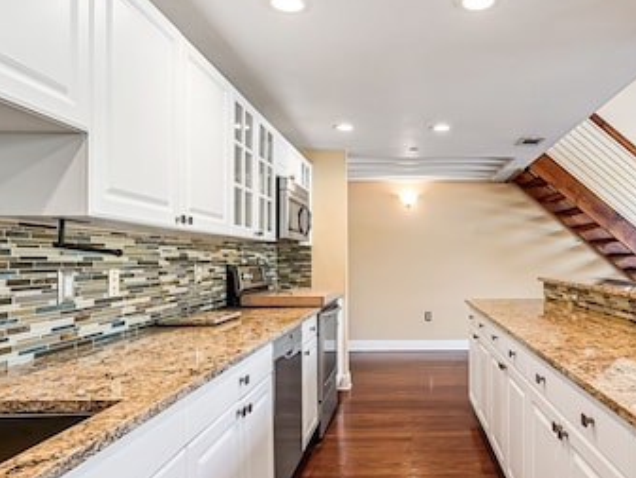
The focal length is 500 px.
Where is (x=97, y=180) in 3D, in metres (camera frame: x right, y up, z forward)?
(-0.61, 0.16, 1.57)

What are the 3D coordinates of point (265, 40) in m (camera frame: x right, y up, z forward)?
(-0.23, 0.98, 2.59)

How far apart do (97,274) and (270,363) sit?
0.76 meters

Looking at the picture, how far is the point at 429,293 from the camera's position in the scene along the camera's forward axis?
647cm

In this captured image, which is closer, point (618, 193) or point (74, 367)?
point (74, 367)

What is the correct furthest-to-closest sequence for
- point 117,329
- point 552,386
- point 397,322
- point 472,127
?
1. point 397,322
2. point 472,127
3. point 117,329
4. point 552,386

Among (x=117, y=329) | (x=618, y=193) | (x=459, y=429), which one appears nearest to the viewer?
(x=117, y=329)

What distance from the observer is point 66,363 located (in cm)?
168

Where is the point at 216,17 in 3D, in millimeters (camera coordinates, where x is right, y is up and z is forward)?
(-428, 987, 2394)

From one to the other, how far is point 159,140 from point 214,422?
1.02 m

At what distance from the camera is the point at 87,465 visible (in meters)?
0.99

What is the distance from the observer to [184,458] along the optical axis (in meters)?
1.40

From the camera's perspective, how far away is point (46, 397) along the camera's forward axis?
1.28 m

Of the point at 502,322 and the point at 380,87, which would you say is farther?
the point at 380,87

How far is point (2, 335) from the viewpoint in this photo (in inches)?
65.0

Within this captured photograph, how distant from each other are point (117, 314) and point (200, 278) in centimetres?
86

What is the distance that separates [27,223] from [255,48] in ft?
4.71

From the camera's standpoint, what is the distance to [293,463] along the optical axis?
2.54 meters

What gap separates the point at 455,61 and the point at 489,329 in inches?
60.8

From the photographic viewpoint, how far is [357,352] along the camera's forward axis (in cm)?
644

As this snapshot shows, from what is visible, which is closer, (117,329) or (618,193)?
(117,329)

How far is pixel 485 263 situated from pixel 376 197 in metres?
1.72

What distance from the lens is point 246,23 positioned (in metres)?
2.42
